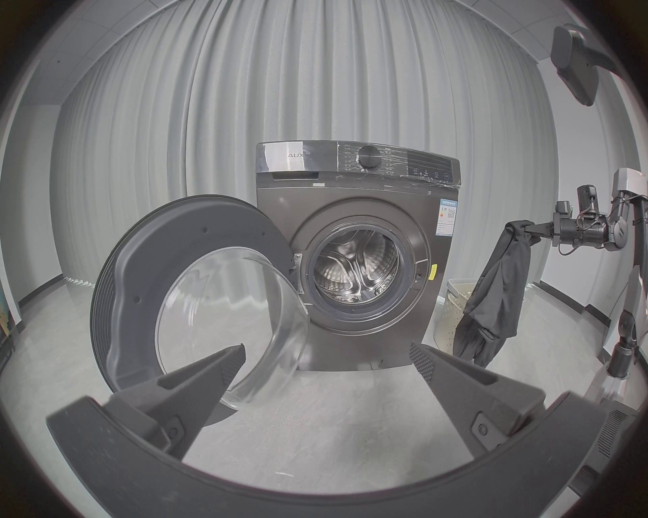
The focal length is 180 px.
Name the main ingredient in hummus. Chickpeas
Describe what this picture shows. A wrist camera view shows a dark front-loading washing machine before a pale curtain, with gripper jaws in the foreground and another robot arm holding a dark garment on the right.
How far is the spot at (410, 151) from me, looking through this camera? Tell me briefly. 40.3 centimetres or so.
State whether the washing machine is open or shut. It is open.
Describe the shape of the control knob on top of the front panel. The control knob is round.
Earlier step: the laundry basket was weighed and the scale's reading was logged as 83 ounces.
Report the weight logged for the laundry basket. 83 ounces
